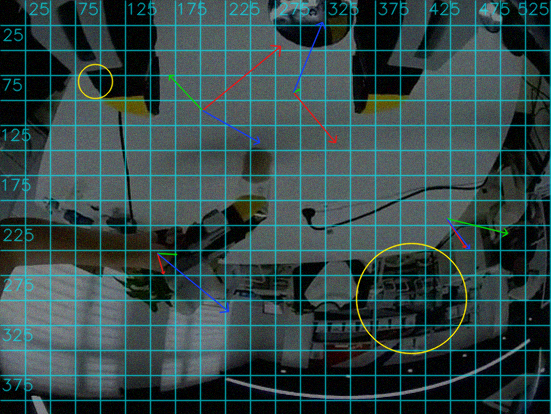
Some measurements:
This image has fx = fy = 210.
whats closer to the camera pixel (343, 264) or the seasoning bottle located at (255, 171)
The seasoning bottle located at (255, 171)
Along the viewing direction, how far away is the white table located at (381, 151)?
13.7 inches
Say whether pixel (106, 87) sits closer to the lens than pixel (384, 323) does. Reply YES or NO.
YES
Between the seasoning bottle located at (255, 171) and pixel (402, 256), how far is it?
159.9 inches
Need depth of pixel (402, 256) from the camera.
134.7 inches
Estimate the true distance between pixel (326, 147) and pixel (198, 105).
8.9 inches
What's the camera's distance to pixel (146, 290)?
28.7 inches
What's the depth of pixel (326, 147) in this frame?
14.1 inches
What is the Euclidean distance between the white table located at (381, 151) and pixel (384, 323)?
194.9 inches
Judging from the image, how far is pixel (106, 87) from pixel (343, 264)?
47.8 inches
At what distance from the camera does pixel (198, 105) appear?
11.2 inches
